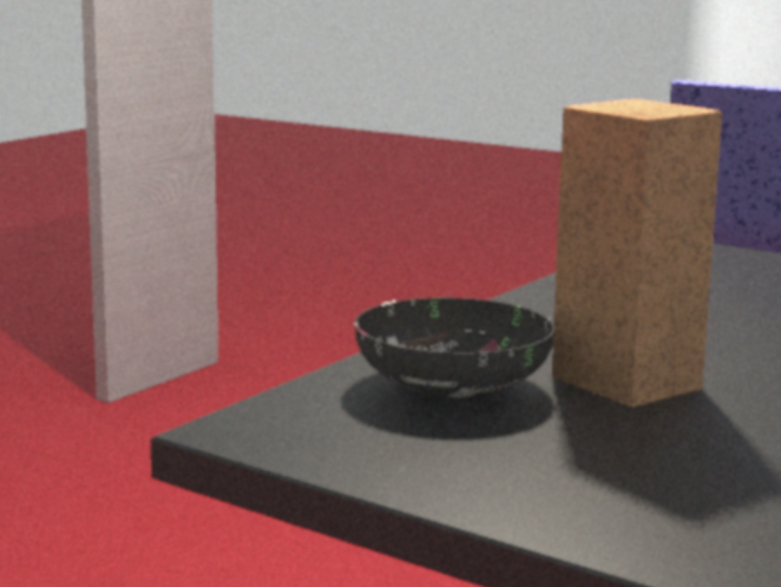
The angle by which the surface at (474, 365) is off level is 81 deg.
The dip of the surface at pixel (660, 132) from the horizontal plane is 90 deg.
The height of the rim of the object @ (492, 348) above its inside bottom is 41 mm.
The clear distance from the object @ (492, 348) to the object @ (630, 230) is 6 mm.
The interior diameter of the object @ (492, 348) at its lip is 134 mm.
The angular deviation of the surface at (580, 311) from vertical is 0 deg.
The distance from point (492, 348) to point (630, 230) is 153 mm.
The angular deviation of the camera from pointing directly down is 75 deg.
